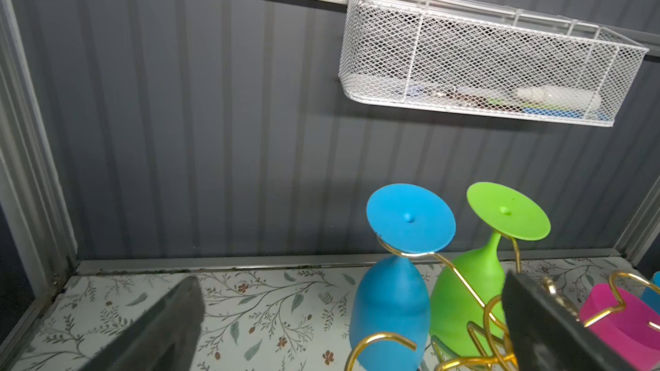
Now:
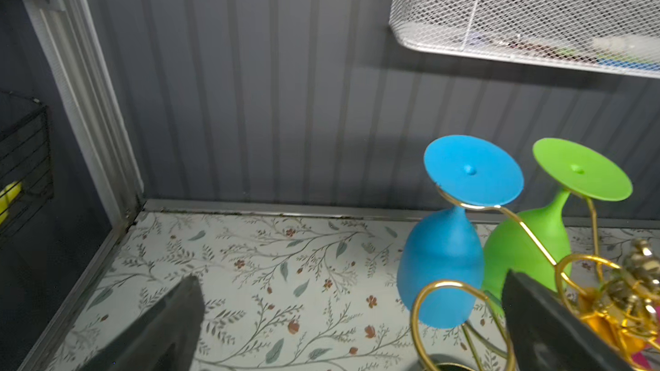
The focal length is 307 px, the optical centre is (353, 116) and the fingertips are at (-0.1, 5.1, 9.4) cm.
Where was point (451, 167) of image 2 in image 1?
[391, 216]
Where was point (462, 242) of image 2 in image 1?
[407, 288]
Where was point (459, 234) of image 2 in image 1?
[405, 280]
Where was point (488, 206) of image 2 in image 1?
[424, 253]
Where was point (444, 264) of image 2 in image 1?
[391, 312]
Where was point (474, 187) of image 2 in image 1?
[412, 235]
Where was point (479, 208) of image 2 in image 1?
[416, 255]
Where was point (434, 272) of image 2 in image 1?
[381, 322]
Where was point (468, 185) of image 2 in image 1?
[406, 234]
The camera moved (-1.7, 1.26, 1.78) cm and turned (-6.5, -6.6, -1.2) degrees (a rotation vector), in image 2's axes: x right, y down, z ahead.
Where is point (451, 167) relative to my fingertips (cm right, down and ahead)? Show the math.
In image 1: (391, 216)
Lens distortion: small
Corrected for the turn = (391, 216) rotated by (6.5, 6.6, 1.2) degrees = (424, 181)
Disparity in x = 424 − 451 = -27 px
Pixels from centre = 424 − 353 = 71 px
Depth = (focal length × move right − pixels from centre × move ahead) / disparity = (307 × (-1.7) − 71 × 1.78) / (-27) = (-521.9 − 126.38) / (-27) = -648.28 / (-27) = 24.0 cm
Right of the camera ≈ 7.6 cm
Down from the camera ≈ 3.7 cm
From the fingertips = (right, down, depth) − fingertips = (7.6, 3.7, 24.0) − (-0.1, 5.1, 9.4) = (7.7, -1.4, 14.6) cm
Would closing now pinch that exact spot? no
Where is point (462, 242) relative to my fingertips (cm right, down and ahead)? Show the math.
In image 1: (407, 288)
Lens distortion: small
Corrected for the turn = (407, 288) rotated by (6.5, 6.6, 1.2) degrees = (437, 250)
Disparity in x = 437 − 462 = -25 px
Pixels from centre = 437 − 353 = 84 px
Depth = (focal length × move right − pixels from centre × move ahead) / disparity = (307 × (-1.7) − 84 × 1.78) / (-25) = (-521.9 − 149.52) / (-25) = -671.42 / (-25) = 26.9 cm
Right of the camera ≈ 9.5 cm
Down from the camera ≈ 10.4 cm
From the fingertips = (right, down, depth) − fingertips = (9.5, 10.4, 26.9) − (-0.1, 5.1, 9.4) = (9.6, 5.3, 17.5) cm
Would closing now pinch that exact spot? no
